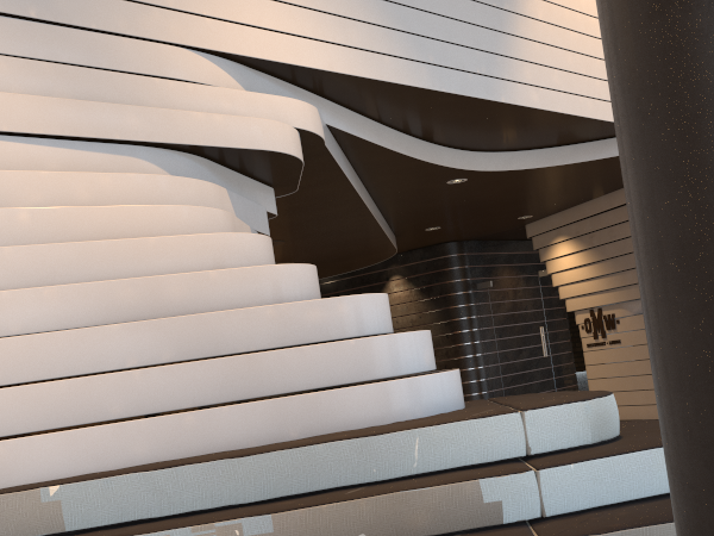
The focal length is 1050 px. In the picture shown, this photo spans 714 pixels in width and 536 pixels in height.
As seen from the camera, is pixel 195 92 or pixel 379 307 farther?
pixel 195 92

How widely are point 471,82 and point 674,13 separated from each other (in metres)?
5.83

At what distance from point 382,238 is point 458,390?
7.65 m

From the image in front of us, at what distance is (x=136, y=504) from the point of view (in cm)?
348

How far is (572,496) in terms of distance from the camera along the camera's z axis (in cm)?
339

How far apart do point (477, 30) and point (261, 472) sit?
4.83 metres

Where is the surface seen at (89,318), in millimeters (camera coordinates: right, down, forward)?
(-1014, 196, 4054)

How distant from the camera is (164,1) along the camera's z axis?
17.8 ft

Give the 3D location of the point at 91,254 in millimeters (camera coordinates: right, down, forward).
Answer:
(-1051, -50, 4242)

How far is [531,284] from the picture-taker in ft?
46.8

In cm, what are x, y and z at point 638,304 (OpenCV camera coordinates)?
(335, 43, 1233)

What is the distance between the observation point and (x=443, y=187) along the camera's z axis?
10016 millimetres

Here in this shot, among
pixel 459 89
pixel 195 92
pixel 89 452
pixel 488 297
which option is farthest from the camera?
pixel 488 297

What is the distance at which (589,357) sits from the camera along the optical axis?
13.2 metres

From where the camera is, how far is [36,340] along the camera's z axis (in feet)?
12.7

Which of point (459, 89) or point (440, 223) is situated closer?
point (459, 89)

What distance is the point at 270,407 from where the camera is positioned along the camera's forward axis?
3855 millimetres

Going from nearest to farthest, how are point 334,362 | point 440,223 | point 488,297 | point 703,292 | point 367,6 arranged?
1. point 703,292
2. point 334,362
3. point 367,6
4. point 440,223
5. point 488,297

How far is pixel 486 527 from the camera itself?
3358mm

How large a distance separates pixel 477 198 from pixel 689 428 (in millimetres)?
9467

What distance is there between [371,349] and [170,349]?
77 centimetres

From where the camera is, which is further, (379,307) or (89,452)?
(379,307)

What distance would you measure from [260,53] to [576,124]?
12.5 feet
